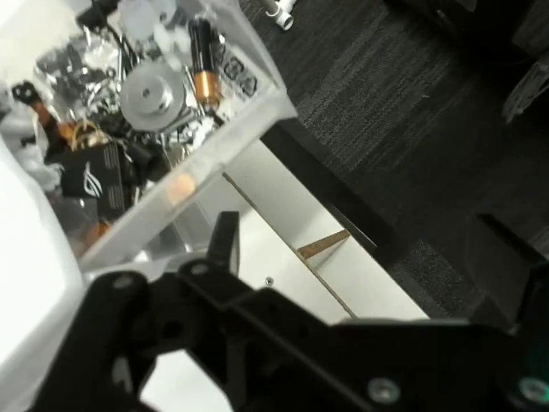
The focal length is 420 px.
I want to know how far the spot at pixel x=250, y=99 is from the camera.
257mm
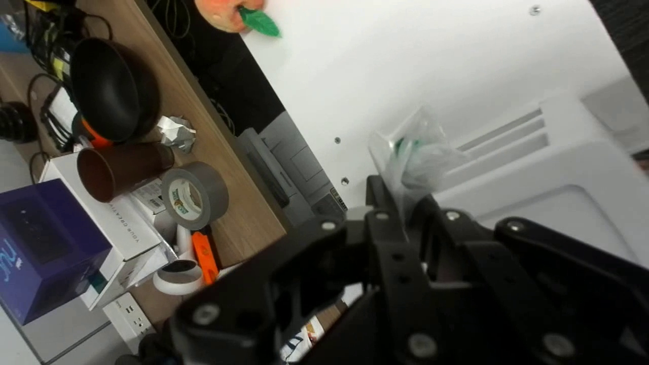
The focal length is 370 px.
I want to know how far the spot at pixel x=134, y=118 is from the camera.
670mm
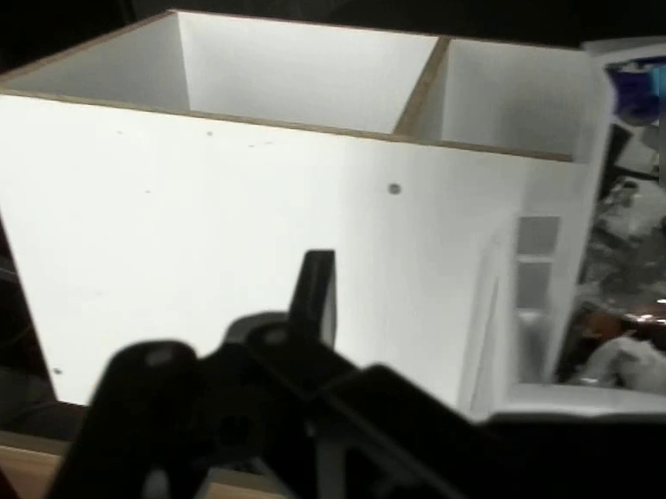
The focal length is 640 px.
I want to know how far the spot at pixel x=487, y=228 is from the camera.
409mm
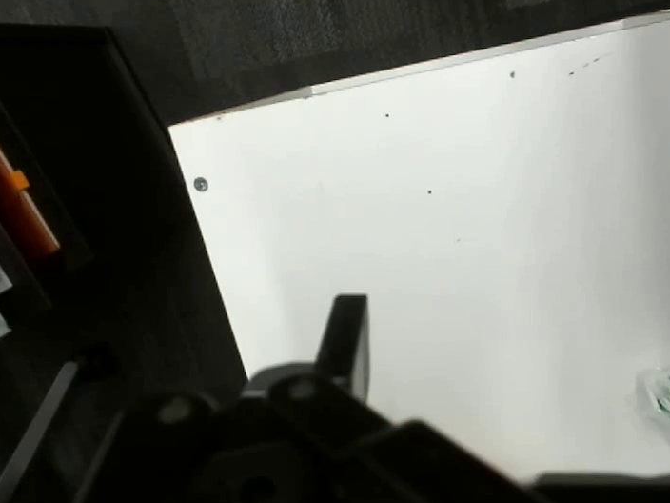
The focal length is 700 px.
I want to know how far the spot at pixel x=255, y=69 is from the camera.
1071mm
